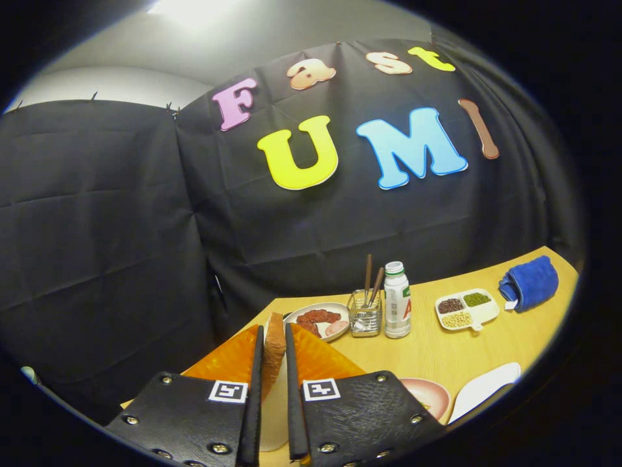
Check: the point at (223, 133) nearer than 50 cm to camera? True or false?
false
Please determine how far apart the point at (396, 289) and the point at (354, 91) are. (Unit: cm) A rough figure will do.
87 cm
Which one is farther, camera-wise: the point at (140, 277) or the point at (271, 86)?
the point at (271, 86)
